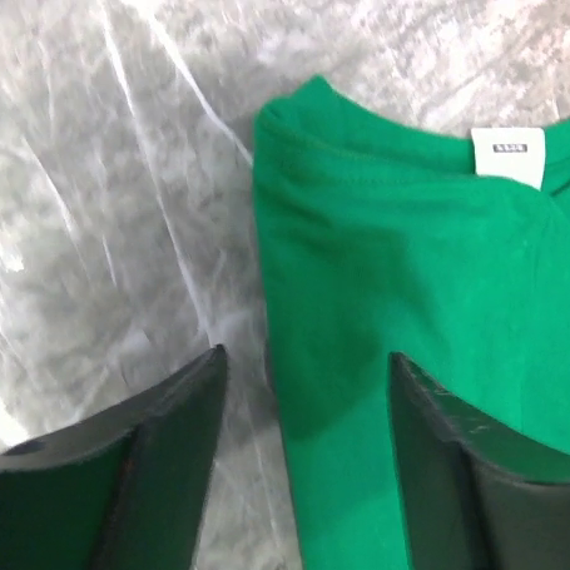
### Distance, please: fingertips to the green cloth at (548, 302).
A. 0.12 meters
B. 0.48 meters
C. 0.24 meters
A.

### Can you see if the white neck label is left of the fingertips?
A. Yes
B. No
B.

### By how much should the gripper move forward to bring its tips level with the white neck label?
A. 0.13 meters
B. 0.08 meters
B.

